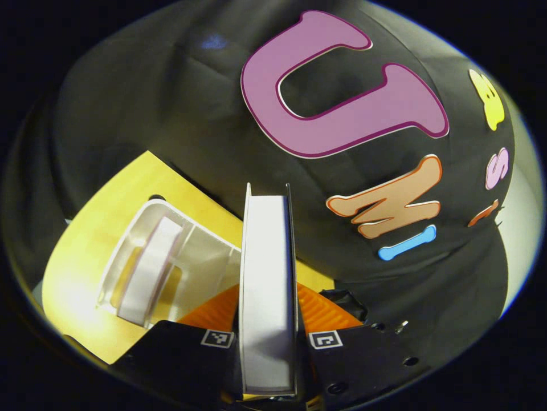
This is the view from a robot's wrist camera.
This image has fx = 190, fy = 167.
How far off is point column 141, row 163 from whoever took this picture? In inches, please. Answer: Its depth is about 14.8 inches.
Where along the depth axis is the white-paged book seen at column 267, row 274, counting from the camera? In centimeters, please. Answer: About 10.5 centimeters.
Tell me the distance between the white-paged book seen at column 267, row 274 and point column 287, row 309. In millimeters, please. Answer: roughly 28 millimeters
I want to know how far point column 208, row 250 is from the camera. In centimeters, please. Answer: Depth: 31.6 centimeters.
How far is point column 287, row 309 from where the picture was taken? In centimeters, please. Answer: Estimated at 9.0 centimeters.
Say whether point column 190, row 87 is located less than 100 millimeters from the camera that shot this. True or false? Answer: false
